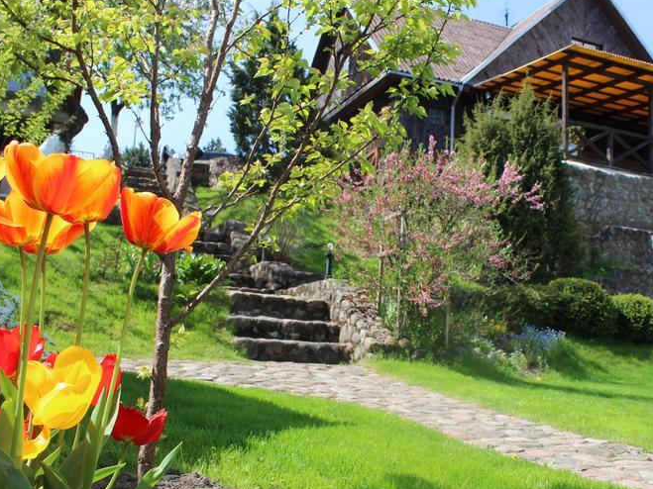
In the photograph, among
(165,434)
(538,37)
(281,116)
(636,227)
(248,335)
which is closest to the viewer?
(281,116)

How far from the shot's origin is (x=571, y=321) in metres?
13.7

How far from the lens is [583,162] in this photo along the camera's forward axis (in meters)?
19.9

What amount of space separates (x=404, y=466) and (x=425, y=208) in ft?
26.2

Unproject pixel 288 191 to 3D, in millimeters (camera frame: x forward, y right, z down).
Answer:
(3500, -183, -261)

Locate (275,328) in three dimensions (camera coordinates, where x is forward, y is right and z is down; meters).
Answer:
(11.50, -0.82, 1.38)

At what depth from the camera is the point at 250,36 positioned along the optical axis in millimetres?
3707

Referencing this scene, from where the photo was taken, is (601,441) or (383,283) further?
(383,283)

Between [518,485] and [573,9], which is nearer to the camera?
[518,485]

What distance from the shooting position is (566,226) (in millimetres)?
15425

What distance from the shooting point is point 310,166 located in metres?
3.52

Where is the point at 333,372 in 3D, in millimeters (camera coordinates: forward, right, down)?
(9907, 103, 1827)

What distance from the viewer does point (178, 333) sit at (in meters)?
3.50

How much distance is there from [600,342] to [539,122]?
5.10 m

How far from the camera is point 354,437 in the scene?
4.91 m

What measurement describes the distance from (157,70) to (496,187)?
38.8ft

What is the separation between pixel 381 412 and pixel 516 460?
206cm

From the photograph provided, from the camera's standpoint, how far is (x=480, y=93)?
21.3 metres

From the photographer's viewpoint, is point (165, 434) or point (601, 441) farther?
point (601, 441)

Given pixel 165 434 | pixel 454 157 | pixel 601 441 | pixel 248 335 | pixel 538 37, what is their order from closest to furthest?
pixel 165 434
pixel 601 441
pixel 248 335
pixel 454 157
pixel 538 37

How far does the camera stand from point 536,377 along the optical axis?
11.6 meters

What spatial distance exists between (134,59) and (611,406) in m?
7.44

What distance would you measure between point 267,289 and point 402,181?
382 cm
